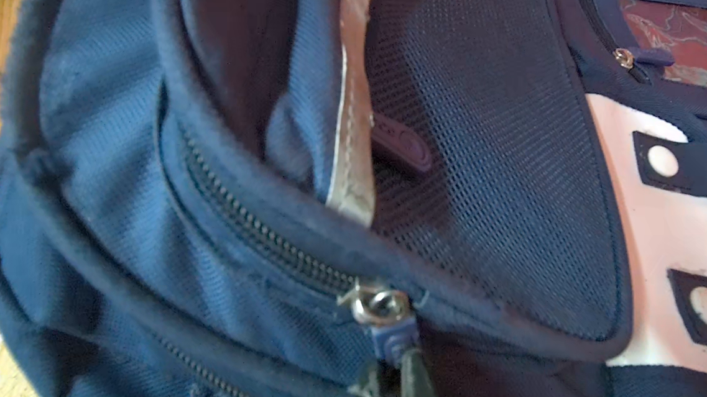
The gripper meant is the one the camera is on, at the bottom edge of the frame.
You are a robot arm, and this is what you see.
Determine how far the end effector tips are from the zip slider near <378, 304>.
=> Around 0.9 inches, I'd say.
